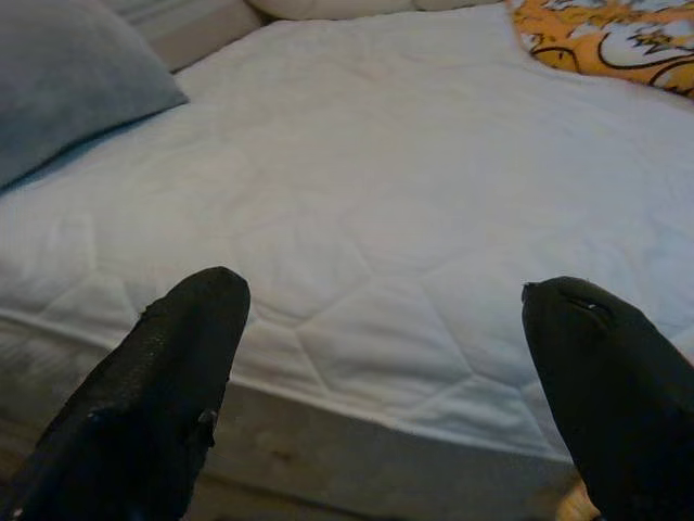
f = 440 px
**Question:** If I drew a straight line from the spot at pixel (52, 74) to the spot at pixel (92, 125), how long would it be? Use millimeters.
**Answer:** 75 mm

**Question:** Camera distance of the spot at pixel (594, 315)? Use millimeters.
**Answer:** 76 mm

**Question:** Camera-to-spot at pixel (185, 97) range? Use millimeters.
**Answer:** 771 mm

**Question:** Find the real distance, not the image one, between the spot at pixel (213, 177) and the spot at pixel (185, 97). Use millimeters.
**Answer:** 314 mm

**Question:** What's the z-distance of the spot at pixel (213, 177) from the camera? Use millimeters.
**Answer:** 545 mm

